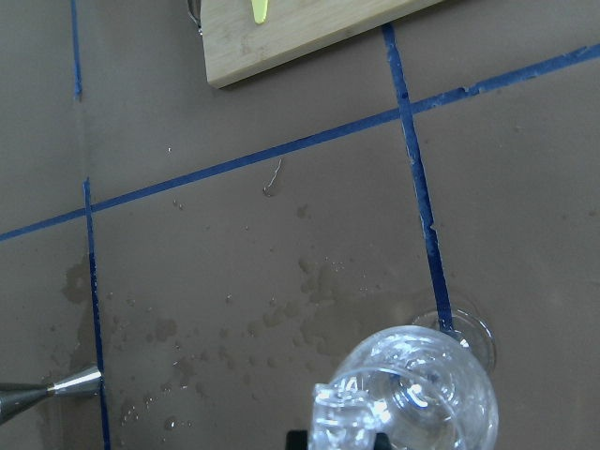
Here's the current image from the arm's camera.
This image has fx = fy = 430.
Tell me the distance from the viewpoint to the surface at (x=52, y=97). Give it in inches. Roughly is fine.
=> 23 inches.
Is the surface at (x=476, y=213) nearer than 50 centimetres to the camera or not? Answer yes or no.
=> Yes.
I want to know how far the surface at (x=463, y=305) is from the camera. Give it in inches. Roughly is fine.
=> 13 inches.
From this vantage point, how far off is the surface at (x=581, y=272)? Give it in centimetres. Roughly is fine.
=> 31 centimetres.
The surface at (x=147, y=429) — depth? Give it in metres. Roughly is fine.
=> 0.47 metres.
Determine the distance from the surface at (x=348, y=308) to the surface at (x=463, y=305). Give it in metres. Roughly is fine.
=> 0.10 metres.
